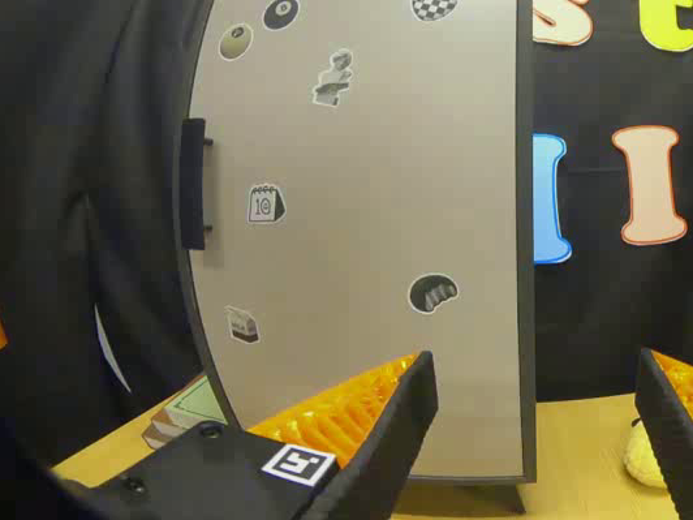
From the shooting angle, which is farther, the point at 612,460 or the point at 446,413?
the point at 612,460

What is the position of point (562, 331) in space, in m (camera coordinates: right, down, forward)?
(0.555, 0.238, 1.000)

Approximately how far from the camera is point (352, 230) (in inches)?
15.66

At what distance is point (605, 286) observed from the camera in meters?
0.903

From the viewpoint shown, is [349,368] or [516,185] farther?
[349,368]

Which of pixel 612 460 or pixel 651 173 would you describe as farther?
pixel 651 173

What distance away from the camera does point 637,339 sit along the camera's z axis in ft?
2.880

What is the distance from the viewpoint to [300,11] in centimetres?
36.9

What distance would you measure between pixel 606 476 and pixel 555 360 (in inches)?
22.35

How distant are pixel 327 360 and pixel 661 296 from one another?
85.6cm

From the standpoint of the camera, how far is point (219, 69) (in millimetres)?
409

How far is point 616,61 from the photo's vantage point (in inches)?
29.21

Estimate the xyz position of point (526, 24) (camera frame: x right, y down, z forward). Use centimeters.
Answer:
(14.8, -24.7, 29.8)

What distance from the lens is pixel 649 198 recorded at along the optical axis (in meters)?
0.767

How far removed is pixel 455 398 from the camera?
418mm

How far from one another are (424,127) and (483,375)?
28.4cm

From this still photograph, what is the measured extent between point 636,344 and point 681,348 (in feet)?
0.541

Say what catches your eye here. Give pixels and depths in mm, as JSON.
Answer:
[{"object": "cabinet", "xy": [367, 177], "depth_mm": 381}, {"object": "handle", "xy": [193, 184], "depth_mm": 407}]
